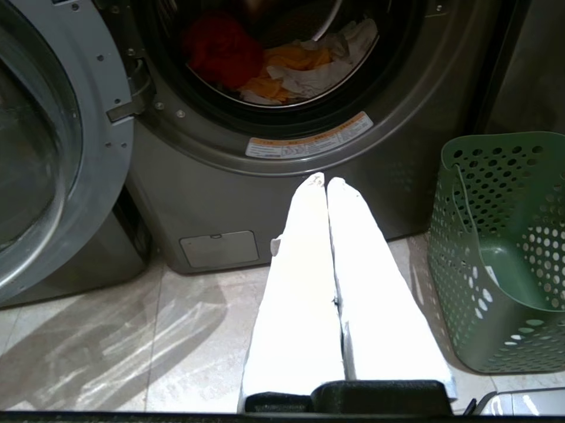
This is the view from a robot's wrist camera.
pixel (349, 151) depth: 73.1 centimetres
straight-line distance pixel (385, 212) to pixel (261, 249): 29.6 centimetres
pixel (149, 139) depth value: 64.0 centimetres
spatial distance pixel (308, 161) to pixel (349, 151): 8.0 centimetres
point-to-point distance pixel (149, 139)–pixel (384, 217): 52.6 centimetres
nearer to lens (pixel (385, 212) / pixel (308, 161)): Pixel (308, 161)
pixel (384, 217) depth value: 87.5 centimetres
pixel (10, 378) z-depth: 80.1 centimetres
